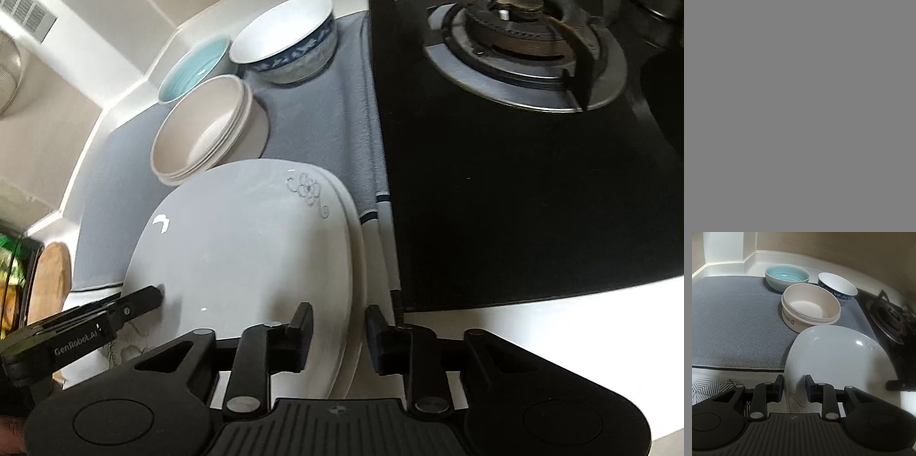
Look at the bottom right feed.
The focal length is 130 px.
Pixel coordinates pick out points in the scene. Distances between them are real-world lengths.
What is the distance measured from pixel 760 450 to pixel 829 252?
60.3cm

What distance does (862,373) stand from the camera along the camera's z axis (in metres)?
0.199

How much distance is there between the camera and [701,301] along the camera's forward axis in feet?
0.777

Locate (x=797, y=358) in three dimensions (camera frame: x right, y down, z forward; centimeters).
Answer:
(-0.9, 2.0, 16.9)

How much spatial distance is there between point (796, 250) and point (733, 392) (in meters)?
0.550

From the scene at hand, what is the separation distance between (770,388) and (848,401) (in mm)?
60

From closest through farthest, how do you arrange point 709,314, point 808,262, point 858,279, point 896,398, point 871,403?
point 871,403, point 896,398, point 709,314, point 808,262, point 858,279

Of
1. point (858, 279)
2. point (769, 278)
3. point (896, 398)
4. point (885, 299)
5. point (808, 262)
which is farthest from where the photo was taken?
point (858, 279)

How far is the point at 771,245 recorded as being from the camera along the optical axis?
1.301ft

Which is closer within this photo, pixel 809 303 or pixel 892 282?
pixel 809 303

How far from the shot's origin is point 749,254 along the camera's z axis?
35.4cm

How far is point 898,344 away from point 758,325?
410 millimetres

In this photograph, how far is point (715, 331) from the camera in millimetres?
211

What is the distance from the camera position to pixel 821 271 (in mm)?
493

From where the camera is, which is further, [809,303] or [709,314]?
[809,303]

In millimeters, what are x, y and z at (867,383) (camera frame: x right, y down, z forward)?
(107, 66, 189)

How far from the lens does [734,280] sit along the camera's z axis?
0.313 m

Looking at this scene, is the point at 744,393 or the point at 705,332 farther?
the point at 705,332

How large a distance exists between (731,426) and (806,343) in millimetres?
154

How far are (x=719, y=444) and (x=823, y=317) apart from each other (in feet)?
0.983

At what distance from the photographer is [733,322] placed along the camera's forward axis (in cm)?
23.3

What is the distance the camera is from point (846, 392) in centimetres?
8.5

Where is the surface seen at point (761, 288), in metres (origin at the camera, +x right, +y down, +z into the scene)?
(-0.115, -0.153, 0.316)
